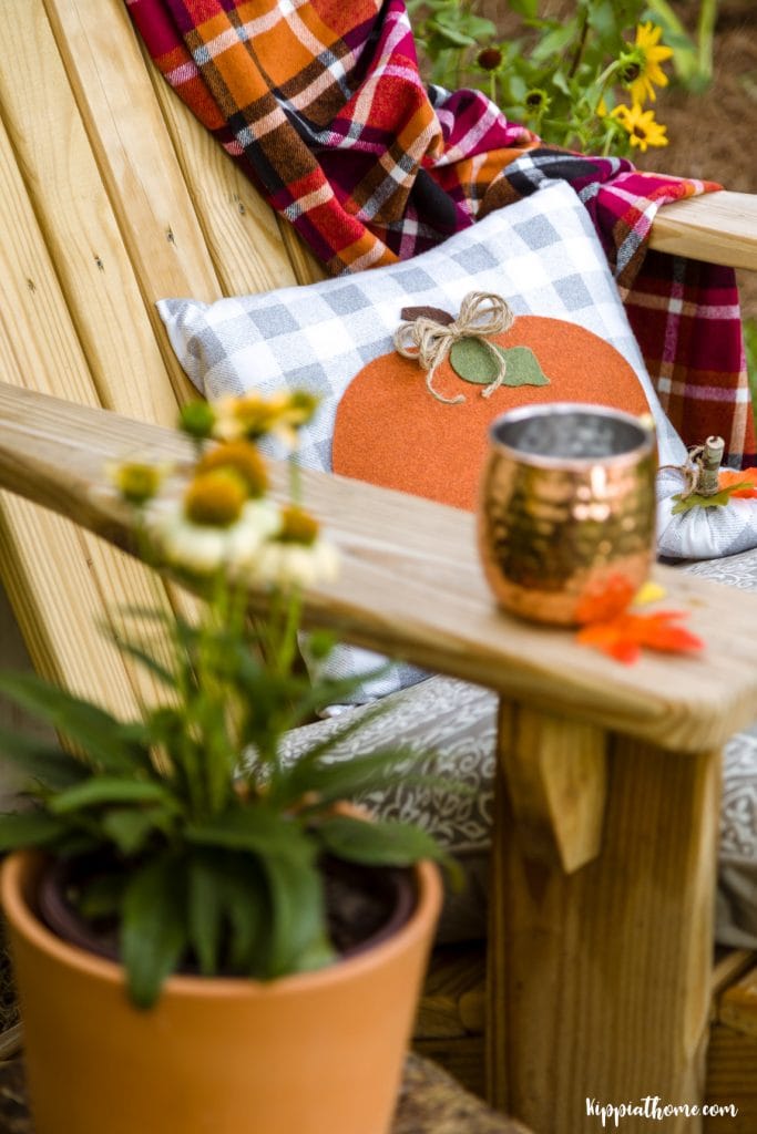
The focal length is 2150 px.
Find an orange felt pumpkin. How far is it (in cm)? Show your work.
Pixel: (459, 431)
Edges: (331, 456), (622, 357)
Size in pixels = sqrt((622 - 331)^2 + (456 - 357)^2) = 307 px
Actual size: about 25.1 cm
Depth = focal length * actual size / size in pixels = 2150 * 25.1 / 307 = 175.8 cm
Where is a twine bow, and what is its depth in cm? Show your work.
Pixel: (446, 334)
Edges: (403, 358), (512, 313)
Size in pixels = sqrt((512 - 403)^2 + (358 - 313)^2) = 118 px
Actual size: about 9.7 cm
Depth = focal length * actual size / size in pixels = 2150 * 9.7 / 118 = 176.7 cm
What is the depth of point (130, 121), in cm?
183.0
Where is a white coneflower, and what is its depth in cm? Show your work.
Pixel: (214, 524)
Edges: (150, 533), (279, 515)
Size in pixels = sqrt((279 - 150)^2 + (533 - 515)^2) = 130 px
Actual size: about 6.7 cm
Depth = focal length * actual size / size in pixels = 2150 * 6.7 / 130 = 110.8 cm
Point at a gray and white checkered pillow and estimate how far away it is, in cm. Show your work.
Pixel: (371, 309)
Edges: (203, 390), (603, 264)
Size in pixels = sqrt((603 - 203)^2 + (390 - 264)^2) = 419 px
Actual size: about 35.2 cm
Depth = focal length * actual size / size in pixels = 2150 * 35.2 / 419 = 180.6 cm
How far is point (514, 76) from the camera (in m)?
2.34
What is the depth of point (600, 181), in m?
2.00
